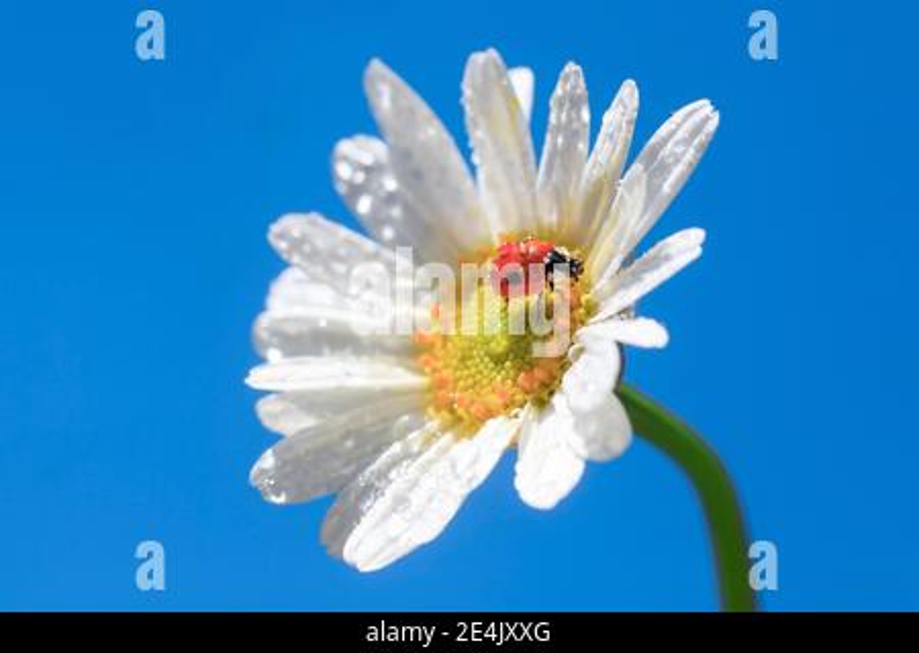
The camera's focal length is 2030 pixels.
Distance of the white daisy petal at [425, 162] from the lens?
15.0 cm
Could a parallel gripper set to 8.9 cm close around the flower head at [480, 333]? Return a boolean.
true
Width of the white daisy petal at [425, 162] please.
0.5 cm
